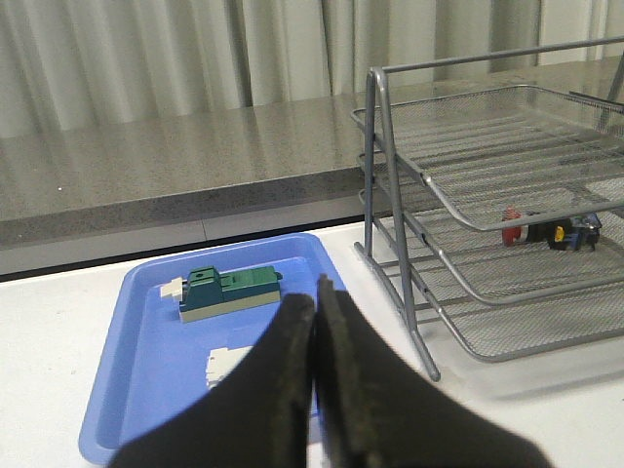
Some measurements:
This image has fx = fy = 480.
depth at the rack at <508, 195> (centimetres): 48.5
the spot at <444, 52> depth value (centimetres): 134.0
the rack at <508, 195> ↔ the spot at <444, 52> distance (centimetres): 97.2
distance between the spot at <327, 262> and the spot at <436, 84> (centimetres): 87.8
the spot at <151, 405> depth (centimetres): 45.2
